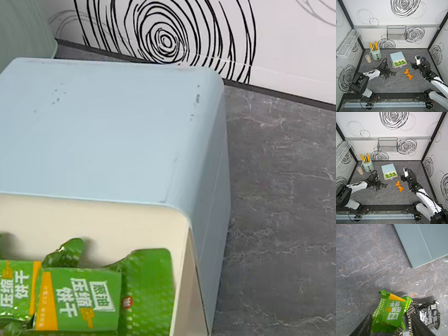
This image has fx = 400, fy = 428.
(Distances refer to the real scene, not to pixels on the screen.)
Straight-line distance, pixel (237,65) to pixel (1,233): 42 centimeters.
From where the picture was taken, pixel (86,149) is about 26 centimeters away.
The distance separating pixel (144,18) and pixel (86,149) is roughly 45 centimeters.
Between pixel (1,233) and pixel (144,18), the nearer to the camera turns out to be pixel (1,233).
Pixel (237,65) lies at roughly 61 centimeters from the camera.
